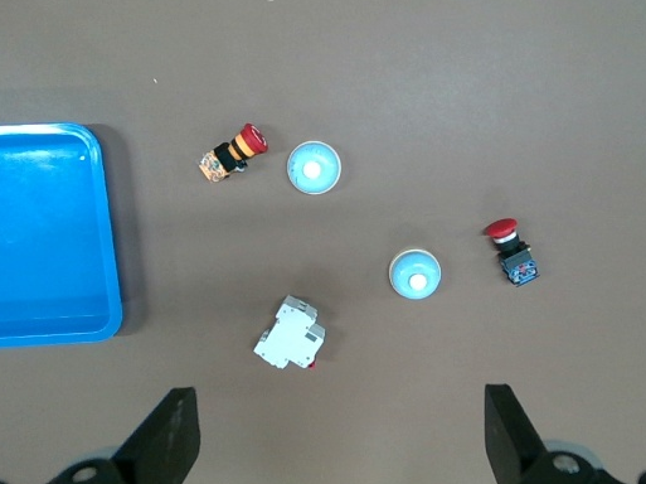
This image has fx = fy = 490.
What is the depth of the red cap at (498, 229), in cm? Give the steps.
Physical span ≈ 3.7 cm
Opposite edges: (488, 235), (516, 221)
Span in the image = √((516 - 488)² + (235 - 221)²) = 31 px
Distance = focal length · physical span / span in the image = 490 · 3.7 / 31 = 58.5 cm
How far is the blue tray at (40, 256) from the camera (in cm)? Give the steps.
Physical span ≈ 26.0 cm
Opposite edges: (38, 125), (45, 343)
Span in the image = √((45 - 38)² + (343 - 125)²) = 218 px
Distance = focal length · physical span / span in the image = 490 · 26.0 / 218 = 58.4 cm
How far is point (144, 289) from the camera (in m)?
0.61
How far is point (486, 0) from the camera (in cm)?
57.0
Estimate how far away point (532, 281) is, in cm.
62.4
